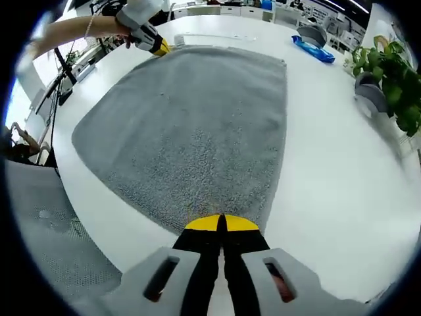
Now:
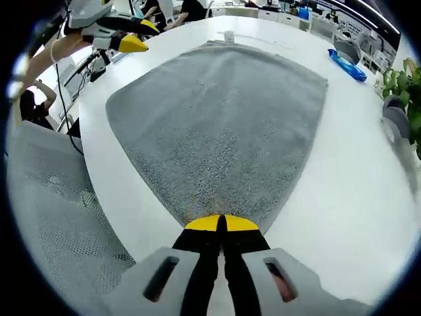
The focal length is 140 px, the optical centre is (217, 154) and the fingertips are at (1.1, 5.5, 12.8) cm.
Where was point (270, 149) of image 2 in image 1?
[247, 140]
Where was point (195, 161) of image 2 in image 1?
[176, 172]
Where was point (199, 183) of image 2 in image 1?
[188, 192]
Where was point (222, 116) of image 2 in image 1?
[190, 121]
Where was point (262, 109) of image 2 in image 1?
[229, 104]
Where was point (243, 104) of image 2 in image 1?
[209, 103]
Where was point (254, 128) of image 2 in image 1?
[226, 123]
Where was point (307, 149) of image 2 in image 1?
[282, 133]
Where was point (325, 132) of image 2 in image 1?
[297, 112]
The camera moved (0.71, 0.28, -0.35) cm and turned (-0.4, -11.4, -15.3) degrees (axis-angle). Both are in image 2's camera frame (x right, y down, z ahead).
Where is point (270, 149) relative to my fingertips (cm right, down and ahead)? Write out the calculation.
In image 1: (247, 140)
Lens distortion: too large to triangulate
Depth by eye ≈ 14.7 cm
Right of the camera ≈ 5.9 cm
Down from the camera ≈ -0.6 cm
From the fingertips = (right, down, depth) − fingertips = (5.9, -0.6, 14.7) − (1.1, 5.5, 12.8) = (4.8, -6.1, 1.9) cm
Between the fingers? no
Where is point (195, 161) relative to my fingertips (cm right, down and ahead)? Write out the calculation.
In image 1: (176, 172)
Lens distortion: small
Corrected for the turn = (176, 172) rotated by (0.4, 11.4, 15.3) degrees = (202, 163)
Parallax in x = 202 − 195 = 7 px, too small to triangulate
Depth by eye ≈ 14.9 cm
Right of the camera = (x − centre x) × depth ÷ focal length = (195 − 217) × 14.9 ÷ 140 = -2.3 cm
Down from the camera = (y − centre y) × depth ÷ focal length = (161 − 154) × 14.9 ÷ 140 = 0.7 cm
From the fingertips = (right, down, depth) − fingertips = (-2.3, 0.7, 14.9) − (1.1, 5.5, 12.8) = (-3.4, -4.8, 2.1) cm
Between the fingers? no
